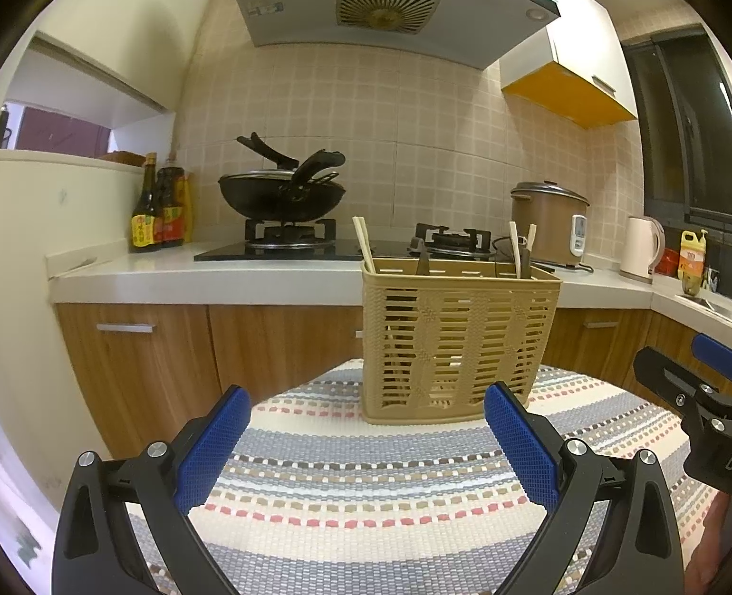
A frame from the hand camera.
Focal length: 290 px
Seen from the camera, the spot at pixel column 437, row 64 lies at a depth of 32.6 in.
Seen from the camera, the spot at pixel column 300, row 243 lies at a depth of 24.2 in.
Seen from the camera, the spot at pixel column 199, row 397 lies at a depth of 17.1 in.
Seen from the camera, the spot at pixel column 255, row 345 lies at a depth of 16.7 in.
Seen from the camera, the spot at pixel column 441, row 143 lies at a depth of 36.4 in.
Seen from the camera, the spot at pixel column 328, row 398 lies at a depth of 11.7 in.
